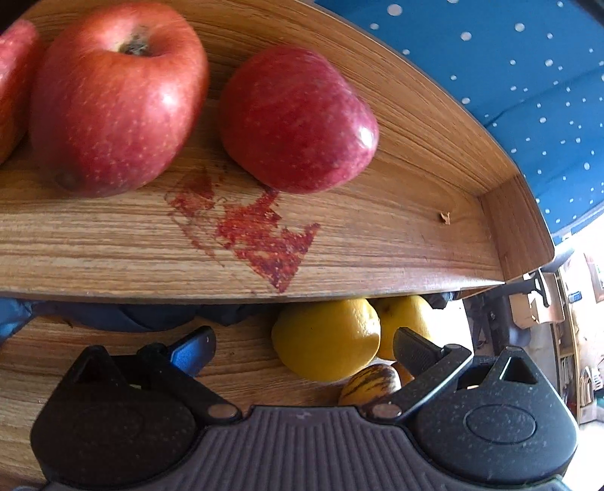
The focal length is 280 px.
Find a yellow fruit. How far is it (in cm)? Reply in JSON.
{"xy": [324, 342], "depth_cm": 13.8}
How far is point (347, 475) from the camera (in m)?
0.040
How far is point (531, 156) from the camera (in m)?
0.218
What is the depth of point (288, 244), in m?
0.119
